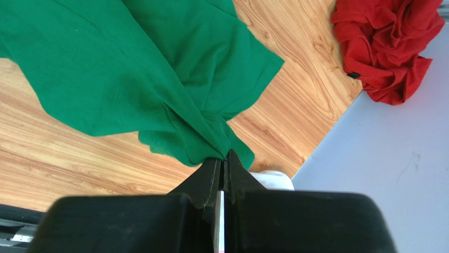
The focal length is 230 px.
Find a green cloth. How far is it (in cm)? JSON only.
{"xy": [86, 59], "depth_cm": 22.7}
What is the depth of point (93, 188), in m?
0.309
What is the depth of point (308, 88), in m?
0.403
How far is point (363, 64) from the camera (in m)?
0.383
